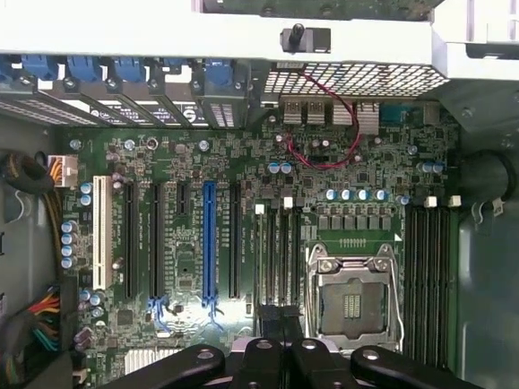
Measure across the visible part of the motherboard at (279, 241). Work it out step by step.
True size ~ 27.6 cm
Edge pixels: (61, 259), (406, 232)
Apparent size = sqrt((406 - 61)**2 + (259 - 232)**2) = 346 px
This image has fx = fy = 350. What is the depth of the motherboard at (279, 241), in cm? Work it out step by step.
Depth = focal length * true size / apparent size = 350 * 27.6 / 346 = 27.9 cm
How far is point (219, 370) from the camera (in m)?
0.097
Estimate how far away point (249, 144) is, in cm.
28.5
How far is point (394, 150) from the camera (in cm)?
29.2
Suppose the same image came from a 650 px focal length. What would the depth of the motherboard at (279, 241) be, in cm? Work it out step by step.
Depth = focal length * true size / apparent size = 650 * 27.6 / 346 = 51.8 cm
